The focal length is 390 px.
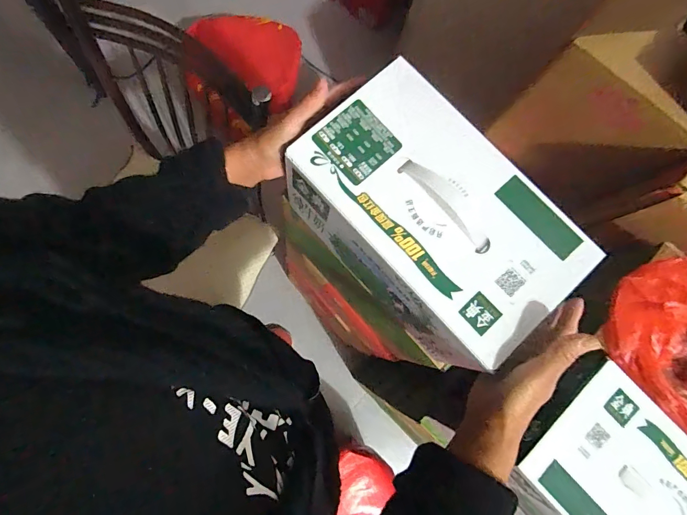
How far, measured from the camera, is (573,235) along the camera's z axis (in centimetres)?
39.1

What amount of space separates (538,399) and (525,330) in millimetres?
59

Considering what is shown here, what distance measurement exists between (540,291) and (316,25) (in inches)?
71.61

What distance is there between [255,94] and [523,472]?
55.0 cm

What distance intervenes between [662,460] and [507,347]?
0.812 ft

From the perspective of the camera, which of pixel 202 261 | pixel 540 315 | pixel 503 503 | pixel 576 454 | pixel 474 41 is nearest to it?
pixel 503 503

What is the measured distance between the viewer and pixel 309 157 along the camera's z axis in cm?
37.4

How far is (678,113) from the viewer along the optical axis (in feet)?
1.90

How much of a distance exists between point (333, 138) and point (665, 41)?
48.4 centimetres

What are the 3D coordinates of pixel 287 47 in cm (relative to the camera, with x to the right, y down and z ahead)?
(-19.4, -72.1, 132.4)

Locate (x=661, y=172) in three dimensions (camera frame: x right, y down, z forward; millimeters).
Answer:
(479, -129, 635)

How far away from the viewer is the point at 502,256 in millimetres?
382

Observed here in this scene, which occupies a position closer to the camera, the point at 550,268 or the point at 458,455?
the point at 458,455

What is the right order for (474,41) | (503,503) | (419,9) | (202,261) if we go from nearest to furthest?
(503,503) < (202,261) < (474,41) < (419,9)

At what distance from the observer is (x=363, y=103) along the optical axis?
393mm

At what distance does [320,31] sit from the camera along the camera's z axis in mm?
1811

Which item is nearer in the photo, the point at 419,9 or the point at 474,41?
the point at 474,41

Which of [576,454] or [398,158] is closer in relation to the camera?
[398,158]

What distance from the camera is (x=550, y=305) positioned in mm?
377

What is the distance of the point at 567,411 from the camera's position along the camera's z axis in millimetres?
439

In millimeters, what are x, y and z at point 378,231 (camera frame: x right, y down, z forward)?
(32, -25, 373)

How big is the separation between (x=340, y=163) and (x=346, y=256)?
0.13 meters

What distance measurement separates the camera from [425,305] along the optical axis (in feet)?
1.23
